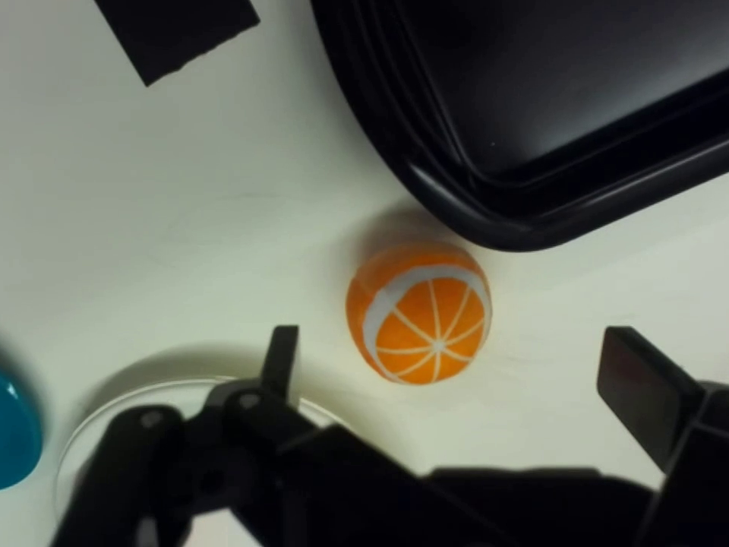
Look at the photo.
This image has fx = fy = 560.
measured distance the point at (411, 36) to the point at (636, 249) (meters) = 0.12
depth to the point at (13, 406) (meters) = 0.26
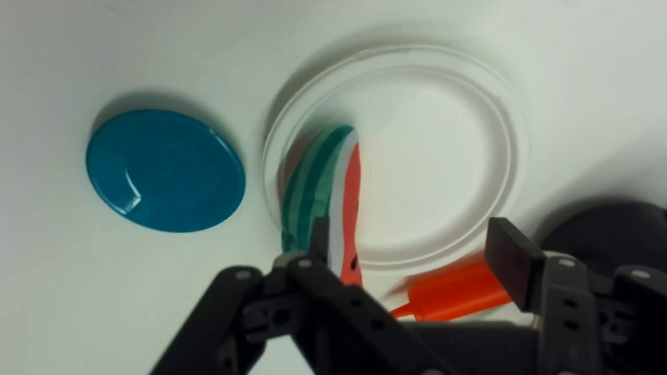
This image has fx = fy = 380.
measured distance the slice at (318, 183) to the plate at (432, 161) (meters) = 0.09
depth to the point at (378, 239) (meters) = 0.30
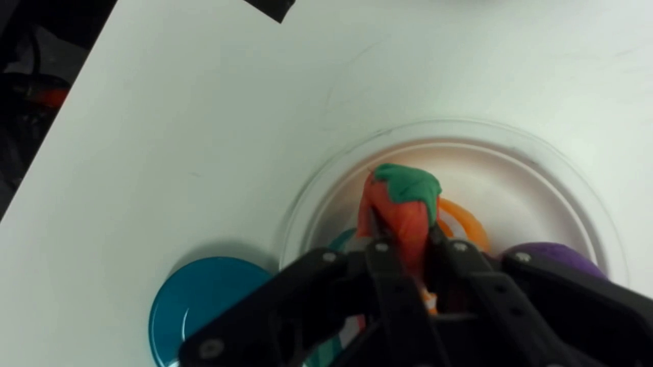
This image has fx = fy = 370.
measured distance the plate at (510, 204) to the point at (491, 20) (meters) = 0.10
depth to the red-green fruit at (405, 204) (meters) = 0.14
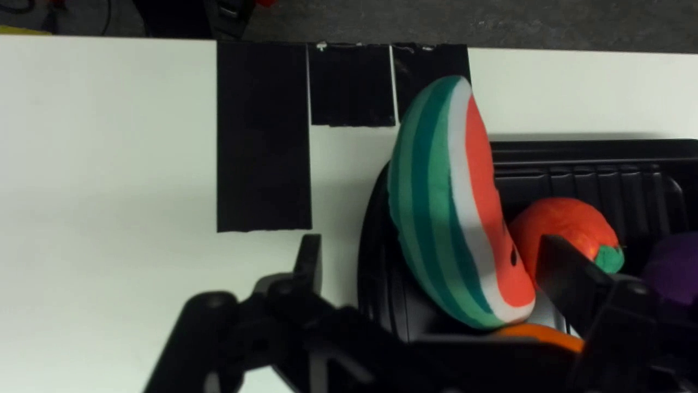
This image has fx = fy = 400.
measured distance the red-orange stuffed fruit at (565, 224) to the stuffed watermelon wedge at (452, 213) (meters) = 0.08
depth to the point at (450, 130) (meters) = 0.16
